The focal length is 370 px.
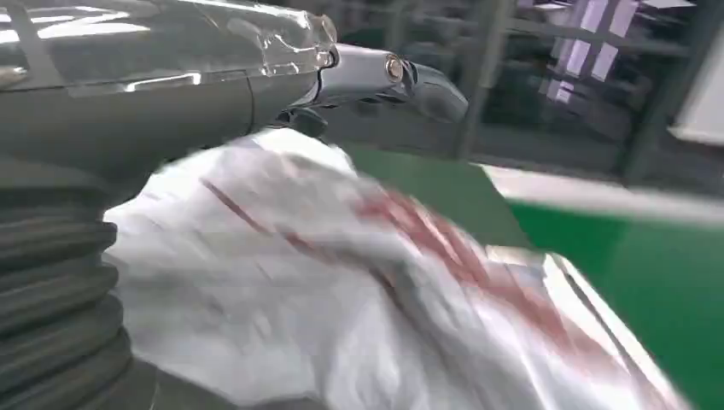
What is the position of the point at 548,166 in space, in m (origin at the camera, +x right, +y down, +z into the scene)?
(1.346, -0.300, 2.707)

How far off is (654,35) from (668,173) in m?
0.978

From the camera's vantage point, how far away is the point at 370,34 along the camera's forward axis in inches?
95.41

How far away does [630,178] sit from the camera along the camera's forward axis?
8.661 feet

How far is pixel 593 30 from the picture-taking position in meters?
2.297

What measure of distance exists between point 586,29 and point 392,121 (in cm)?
136.5

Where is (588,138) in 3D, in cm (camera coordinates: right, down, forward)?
(159.3, -48.8, 261.3)

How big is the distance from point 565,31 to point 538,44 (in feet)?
0.570

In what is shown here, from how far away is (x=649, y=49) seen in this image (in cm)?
228.6

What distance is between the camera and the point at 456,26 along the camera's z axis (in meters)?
2.351

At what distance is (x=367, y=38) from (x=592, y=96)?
1.585 meters

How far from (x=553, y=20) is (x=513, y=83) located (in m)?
0.427

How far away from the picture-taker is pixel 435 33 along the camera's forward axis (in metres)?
2.384

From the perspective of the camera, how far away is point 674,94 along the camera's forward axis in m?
2.356

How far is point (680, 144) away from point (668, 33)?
0.757 meters

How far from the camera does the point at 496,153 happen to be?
2.702 m

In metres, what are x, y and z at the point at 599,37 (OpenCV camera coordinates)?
(1.478, -1.079, 2.301)

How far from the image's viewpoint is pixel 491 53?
2360 millimetres
